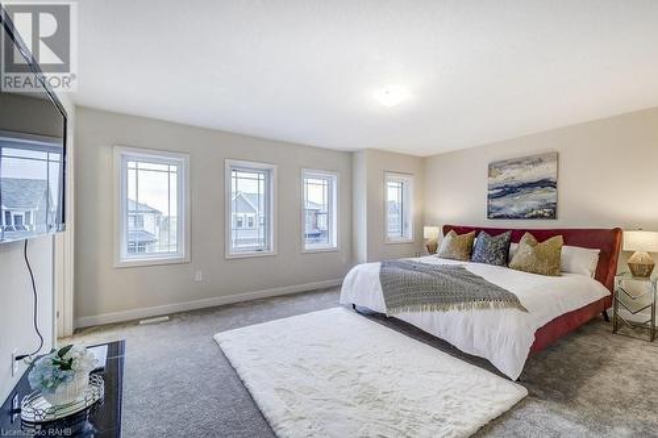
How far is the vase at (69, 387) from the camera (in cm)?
118.8
